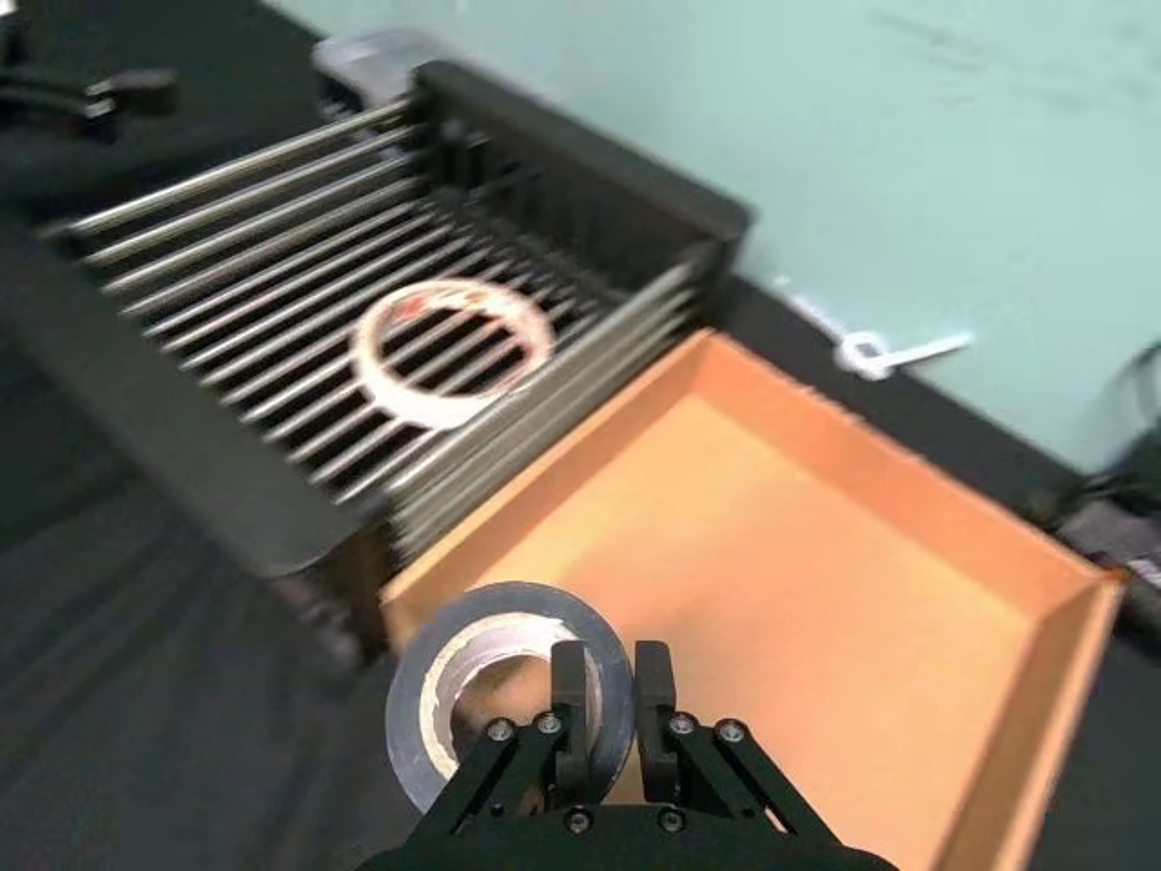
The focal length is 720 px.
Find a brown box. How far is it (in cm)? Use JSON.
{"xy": [817, 547], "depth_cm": 31.8}
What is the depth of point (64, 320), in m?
0.243
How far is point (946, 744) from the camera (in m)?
0.266
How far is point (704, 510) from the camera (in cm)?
32.5
